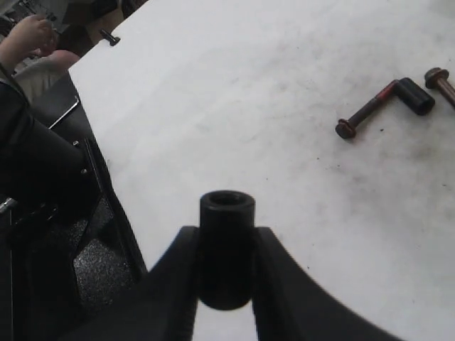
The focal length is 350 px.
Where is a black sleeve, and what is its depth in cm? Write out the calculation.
Pixel: (226, 249)
Edges: (222, 310), (229, 190)
Size in pixels = sqrt((229 - 222)**2 + (310 - 190)**2) = 120 px
Actual size ~ 3.7 cm
Distance = focal length * actual size / size in pixels = 350 * 3.7 / 120 = 10.8 cm
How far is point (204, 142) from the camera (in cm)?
41.9
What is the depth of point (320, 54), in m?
0.408
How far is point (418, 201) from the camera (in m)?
0.271
